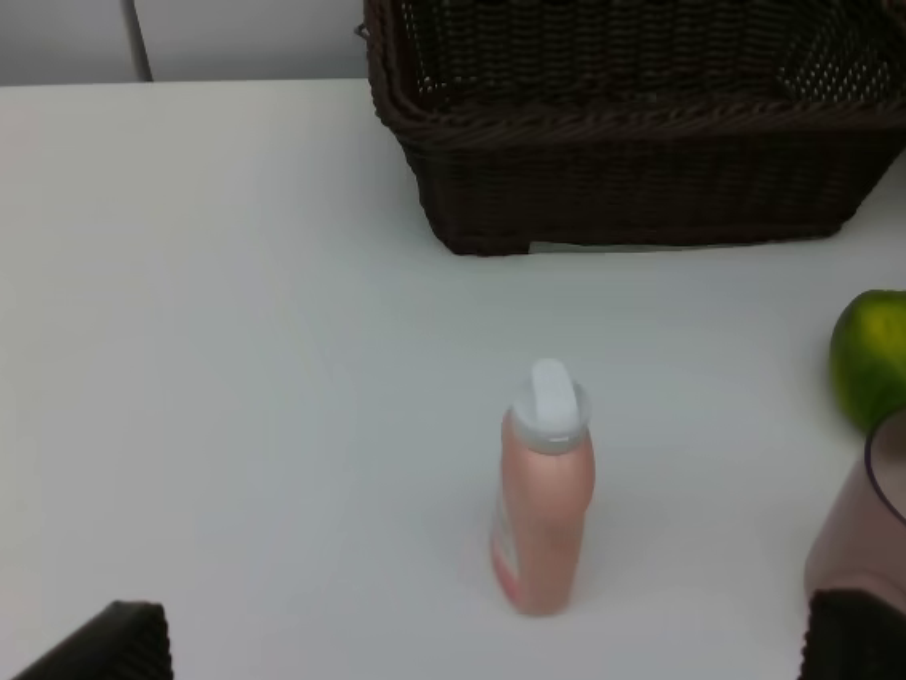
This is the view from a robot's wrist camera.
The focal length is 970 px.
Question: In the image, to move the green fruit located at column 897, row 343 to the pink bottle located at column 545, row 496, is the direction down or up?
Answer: Down

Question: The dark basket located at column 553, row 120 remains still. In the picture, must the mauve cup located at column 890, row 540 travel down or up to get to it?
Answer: Up

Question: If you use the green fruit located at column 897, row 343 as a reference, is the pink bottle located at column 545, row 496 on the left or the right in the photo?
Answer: Left

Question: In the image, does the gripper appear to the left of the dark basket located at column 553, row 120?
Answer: Yep

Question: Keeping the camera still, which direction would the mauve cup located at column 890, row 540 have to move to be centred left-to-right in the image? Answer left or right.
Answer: Left

